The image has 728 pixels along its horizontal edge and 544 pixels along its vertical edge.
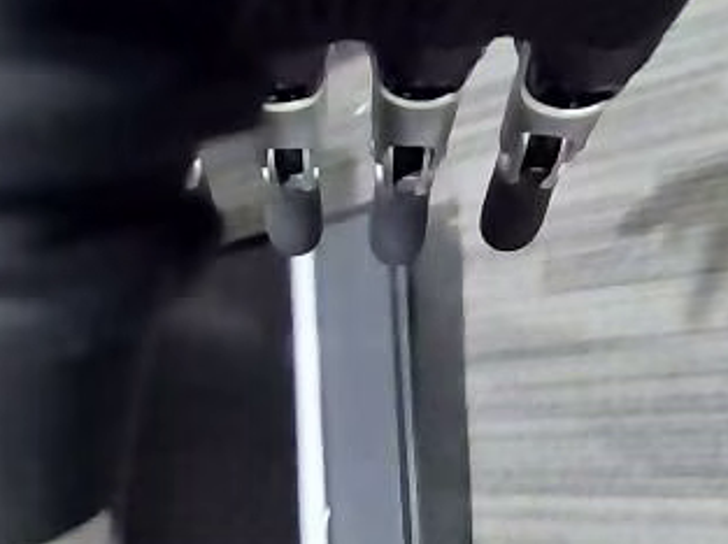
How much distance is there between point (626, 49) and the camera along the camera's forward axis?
0.09m

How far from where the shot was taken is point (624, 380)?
1.943ft

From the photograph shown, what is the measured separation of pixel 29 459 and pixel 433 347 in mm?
572

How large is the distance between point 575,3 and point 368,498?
485mm

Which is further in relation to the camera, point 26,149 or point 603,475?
point 603,475

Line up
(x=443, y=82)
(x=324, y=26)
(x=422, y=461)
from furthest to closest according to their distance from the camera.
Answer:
(x=422, y=461), (x=443, y=82), (x=324, y=26)

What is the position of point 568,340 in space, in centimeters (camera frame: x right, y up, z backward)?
(16.9, -6.0, -61.3)

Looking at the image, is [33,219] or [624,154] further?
[624,154]

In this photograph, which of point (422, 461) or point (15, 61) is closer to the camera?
point (15, 61)

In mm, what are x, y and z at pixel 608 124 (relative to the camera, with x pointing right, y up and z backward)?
(195, 117, -625)

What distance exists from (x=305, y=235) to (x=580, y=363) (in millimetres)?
476

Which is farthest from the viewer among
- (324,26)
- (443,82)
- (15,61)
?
(443,82)

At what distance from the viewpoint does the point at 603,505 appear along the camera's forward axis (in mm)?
583

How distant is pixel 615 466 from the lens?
58.4cm

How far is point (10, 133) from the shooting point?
0.05m

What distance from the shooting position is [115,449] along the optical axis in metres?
0.07

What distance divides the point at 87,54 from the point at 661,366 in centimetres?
59.6

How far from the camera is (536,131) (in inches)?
5.08

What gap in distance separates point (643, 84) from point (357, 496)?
0.40 m

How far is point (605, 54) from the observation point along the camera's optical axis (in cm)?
9.2

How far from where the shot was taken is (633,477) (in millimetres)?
578

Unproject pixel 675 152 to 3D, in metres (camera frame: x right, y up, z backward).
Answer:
(0.239, 0.090, -0.602)
